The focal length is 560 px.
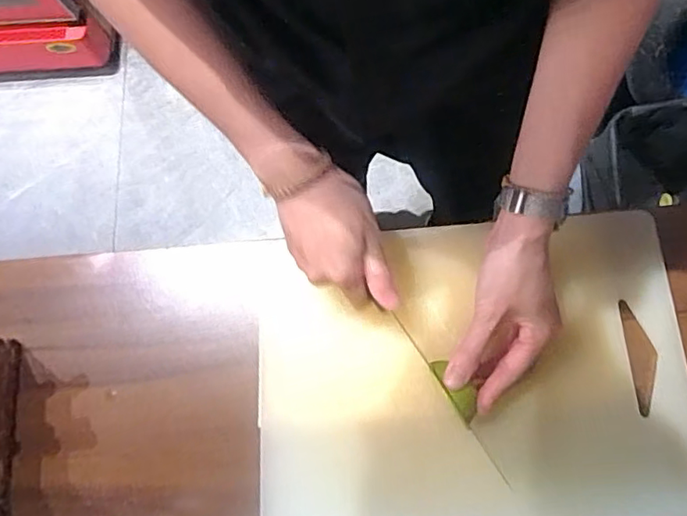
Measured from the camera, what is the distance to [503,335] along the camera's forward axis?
44.0 centimetres

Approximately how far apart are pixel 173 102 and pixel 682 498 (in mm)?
1337

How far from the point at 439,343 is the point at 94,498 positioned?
29.4 centimetres

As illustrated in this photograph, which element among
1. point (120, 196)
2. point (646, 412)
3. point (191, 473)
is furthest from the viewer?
point (120, 196)

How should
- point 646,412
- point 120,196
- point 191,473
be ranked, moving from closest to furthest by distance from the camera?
point 646,412
point 191,473
point 120,196

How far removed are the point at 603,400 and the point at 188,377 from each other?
34.2 centimetres

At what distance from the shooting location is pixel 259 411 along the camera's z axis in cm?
47.8

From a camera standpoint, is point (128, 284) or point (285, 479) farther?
point (128, 284)

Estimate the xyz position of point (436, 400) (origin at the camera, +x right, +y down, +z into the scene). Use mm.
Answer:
(78, 113, 461)

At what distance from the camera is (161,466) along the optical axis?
0.491 meters

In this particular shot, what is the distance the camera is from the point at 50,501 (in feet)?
1.602

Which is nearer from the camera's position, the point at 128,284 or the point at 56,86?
the point at 128,284

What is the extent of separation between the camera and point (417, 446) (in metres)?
0.457

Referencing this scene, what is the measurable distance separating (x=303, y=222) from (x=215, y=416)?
0.639 feet

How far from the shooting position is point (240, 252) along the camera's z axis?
509 mm

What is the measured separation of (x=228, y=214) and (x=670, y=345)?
41.85 inches

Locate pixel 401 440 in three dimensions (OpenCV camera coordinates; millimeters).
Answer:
(49, 142, 461)

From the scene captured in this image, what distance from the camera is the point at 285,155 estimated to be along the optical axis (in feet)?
1.252

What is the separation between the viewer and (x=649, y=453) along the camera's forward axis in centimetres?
43.2

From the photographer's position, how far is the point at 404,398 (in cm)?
46.7

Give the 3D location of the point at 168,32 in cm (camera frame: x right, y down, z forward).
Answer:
(-10.7, -14.0, 34.9)

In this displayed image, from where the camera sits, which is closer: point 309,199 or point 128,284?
point 309,199

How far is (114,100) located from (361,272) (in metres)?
1.239
